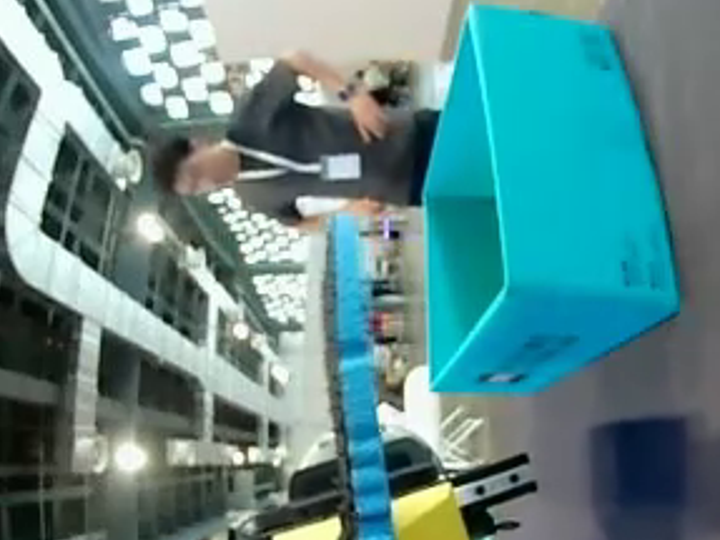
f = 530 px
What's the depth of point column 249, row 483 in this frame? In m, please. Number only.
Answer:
7.655
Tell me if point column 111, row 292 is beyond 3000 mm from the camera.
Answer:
yes
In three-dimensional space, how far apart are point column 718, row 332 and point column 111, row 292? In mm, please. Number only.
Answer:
6960
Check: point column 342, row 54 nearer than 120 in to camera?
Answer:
no
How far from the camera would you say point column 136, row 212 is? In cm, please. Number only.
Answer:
725.6
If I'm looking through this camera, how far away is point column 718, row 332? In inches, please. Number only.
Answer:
11.3
